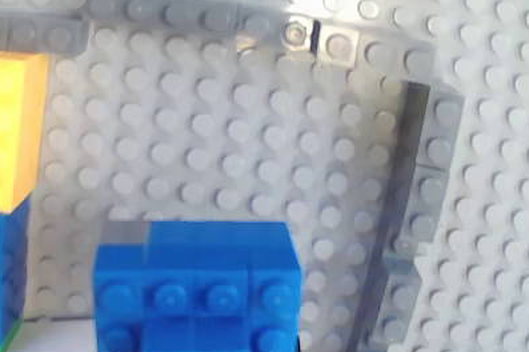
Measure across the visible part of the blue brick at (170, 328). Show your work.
Actual size: about 3.2 cm
Endpoints: (97, 328), (297, 328)
Apparent size = 297 - 97 = 200 px
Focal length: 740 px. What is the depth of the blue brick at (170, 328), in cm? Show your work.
Distance = focal length * actual size / apparent size = 740 * 3.2 / 200 = 11.8 cm
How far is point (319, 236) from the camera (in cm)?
17.0
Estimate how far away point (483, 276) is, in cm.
16.6
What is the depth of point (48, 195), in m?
0.172
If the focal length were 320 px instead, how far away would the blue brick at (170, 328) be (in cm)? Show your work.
Distance = focal length * actual size / apparent size = 320 * 3.2 / 200 = 5.1 cm
